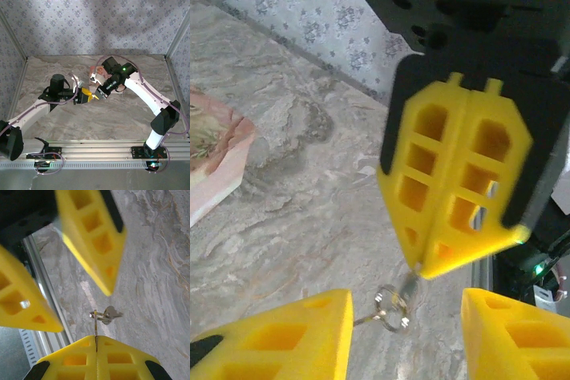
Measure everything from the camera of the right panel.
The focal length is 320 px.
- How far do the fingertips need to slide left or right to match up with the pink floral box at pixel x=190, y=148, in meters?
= 0.188 to the left
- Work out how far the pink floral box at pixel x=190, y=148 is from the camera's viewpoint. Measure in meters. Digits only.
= 0.271
